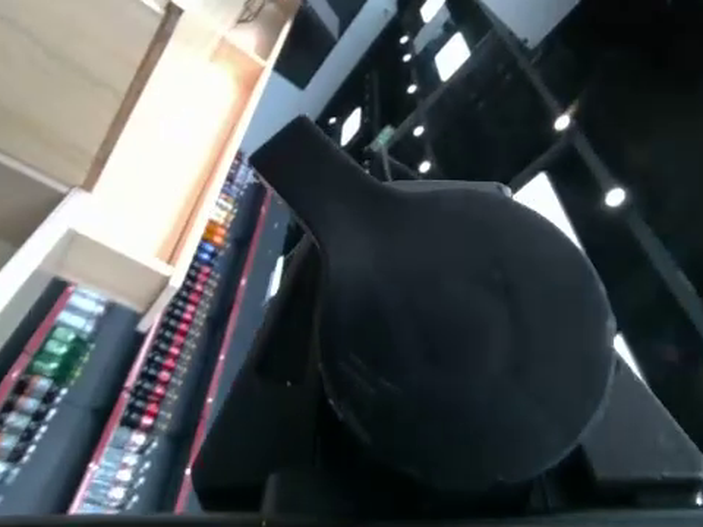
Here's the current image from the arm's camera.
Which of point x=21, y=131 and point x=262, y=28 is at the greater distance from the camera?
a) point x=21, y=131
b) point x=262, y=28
b) point x=262, y=28
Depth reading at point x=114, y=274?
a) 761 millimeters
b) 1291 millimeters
a) 761 millimeters
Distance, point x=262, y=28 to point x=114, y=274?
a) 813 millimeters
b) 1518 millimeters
a) 813 millimeters
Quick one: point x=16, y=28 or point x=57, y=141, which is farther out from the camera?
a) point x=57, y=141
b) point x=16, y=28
a) point x=57, y=141
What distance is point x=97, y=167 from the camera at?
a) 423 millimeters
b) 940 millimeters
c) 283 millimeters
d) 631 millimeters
d) 631 millimeters
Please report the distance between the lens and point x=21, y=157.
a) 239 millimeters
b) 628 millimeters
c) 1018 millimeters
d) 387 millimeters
b) 628 millimeters
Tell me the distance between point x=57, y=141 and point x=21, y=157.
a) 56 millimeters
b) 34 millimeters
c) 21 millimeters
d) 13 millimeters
a) 56 millimeters
